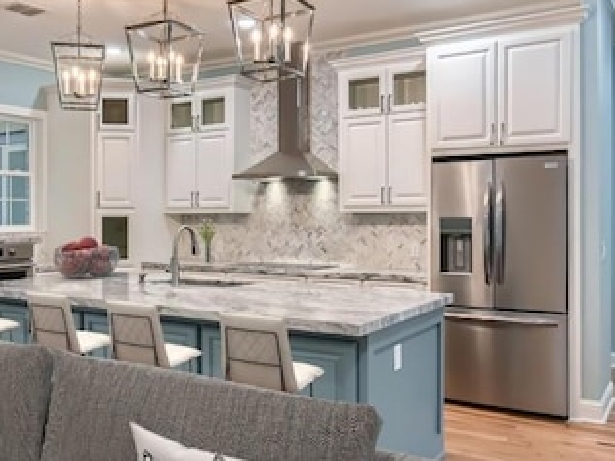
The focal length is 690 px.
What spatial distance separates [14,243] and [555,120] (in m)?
4.46

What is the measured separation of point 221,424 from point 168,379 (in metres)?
0.29

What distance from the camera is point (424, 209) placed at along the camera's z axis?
5587 millimetres

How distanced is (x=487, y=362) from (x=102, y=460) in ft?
11.4

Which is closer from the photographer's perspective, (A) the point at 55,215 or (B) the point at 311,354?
(B) the point at 311,354

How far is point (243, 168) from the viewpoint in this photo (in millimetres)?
6588

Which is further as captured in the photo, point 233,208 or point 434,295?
point 233,208

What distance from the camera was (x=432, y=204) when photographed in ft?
17.3

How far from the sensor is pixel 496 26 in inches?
197

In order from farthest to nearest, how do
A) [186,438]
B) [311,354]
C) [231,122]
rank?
[231,122] → [311,354] → [186,438]

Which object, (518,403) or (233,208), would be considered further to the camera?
(233,208)

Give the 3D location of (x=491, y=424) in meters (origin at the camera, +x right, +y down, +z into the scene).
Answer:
(1.21, 1.30, 4.79)

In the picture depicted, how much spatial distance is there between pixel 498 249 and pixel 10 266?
405 centimetres

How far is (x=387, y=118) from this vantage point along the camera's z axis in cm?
566

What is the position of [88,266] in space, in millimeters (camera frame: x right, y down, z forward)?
(-1429, 235, 4378)

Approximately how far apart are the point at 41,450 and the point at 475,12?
183 inches

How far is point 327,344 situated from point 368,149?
9.44 ft

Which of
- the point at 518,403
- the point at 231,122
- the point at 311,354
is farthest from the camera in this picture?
the point at 231,122

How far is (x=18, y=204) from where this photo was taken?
665 cm

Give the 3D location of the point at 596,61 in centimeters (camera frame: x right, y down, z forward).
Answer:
(191, -113, 486)

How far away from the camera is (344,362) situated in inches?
123

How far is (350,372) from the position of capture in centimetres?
310

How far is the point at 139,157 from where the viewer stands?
6.68m
